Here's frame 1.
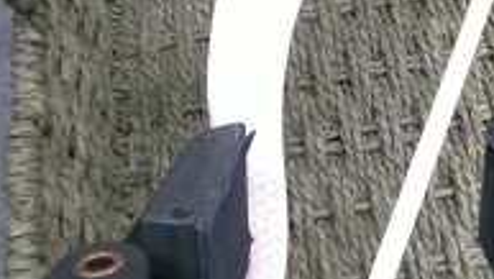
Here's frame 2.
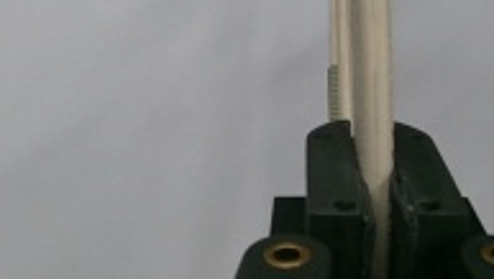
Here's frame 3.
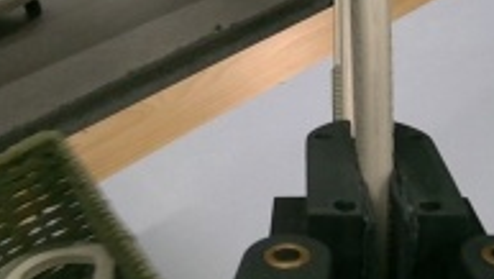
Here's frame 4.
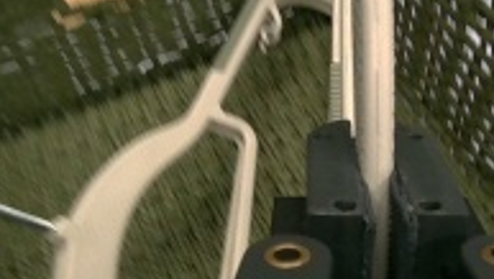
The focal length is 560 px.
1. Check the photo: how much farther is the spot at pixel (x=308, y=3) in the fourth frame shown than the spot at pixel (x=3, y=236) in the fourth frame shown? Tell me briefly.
Just about 5.8 centimetres.
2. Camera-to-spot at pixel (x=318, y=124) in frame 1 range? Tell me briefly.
Approximately 18.7 centimetres.
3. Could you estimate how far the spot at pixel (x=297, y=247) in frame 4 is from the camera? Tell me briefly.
Somewhere near 7.4 centimetres.
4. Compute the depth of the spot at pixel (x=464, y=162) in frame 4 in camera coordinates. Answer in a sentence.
Its depth is about 30.1 centimetres.
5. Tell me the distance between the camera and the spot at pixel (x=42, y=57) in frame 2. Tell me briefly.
Roughly 34.9 centimetres from the viewpoint.
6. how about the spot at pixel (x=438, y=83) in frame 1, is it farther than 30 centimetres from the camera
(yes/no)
No
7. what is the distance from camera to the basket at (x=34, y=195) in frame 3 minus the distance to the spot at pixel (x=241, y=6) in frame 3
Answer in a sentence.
That's about -146.9 centimetres.
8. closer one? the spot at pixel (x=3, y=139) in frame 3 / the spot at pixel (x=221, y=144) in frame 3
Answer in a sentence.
The spot at pixel (x=221, y=144) in frame 3 is in front.
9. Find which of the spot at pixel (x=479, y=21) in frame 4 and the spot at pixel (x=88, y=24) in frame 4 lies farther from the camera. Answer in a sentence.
The more distant is the spot at pixel (x=88, y=24) in frame 4.
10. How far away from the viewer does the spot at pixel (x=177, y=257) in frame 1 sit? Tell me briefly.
Depth: 7.2 centimetres.
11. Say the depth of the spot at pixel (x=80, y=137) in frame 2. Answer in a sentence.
I'd estimate 30.8 centimetres.
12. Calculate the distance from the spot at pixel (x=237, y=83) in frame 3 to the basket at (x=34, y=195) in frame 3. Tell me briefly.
Straight line: 27.9 centimetres.
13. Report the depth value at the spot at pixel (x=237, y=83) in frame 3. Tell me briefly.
About 59.6 centimetres.
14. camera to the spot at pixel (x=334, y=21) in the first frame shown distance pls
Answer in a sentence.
I'd say 19.9 centimetres.
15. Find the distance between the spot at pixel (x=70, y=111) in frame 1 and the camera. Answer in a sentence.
The camera is 14.5 centimetres from the spot at pixel (x=70, y=111) in frame 1.
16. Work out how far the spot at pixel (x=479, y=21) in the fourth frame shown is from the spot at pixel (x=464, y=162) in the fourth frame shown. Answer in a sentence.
I get 8.9 centimetres.
